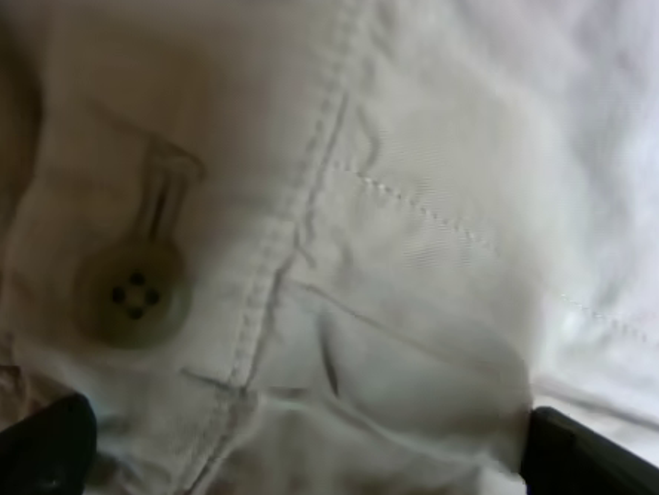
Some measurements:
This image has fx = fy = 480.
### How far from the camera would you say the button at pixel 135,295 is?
8.3 cm

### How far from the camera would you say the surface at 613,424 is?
10.4 cm

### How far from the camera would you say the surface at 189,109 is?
8.0 cm

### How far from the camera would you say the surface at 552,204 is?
9.3 cm

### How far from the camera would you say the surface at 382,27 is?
8.3 cm

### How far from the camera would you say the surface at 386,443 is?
9.6 cm

